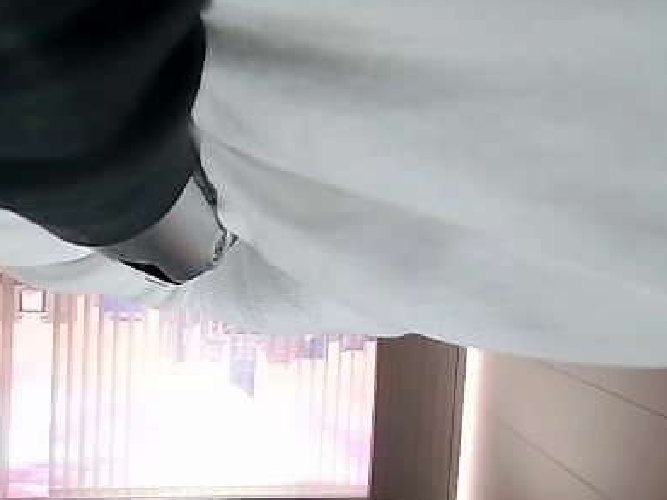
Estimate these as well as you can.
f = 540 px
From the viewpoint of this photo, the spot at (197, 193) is 114 mm away.
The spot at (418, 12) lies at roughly 81 mm from the camera.
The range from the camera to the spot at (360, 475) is 1792 mm.
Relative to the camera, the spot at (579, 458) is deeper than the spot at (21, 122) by 1306 mm.
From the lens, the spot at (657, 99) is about 89 mm away.
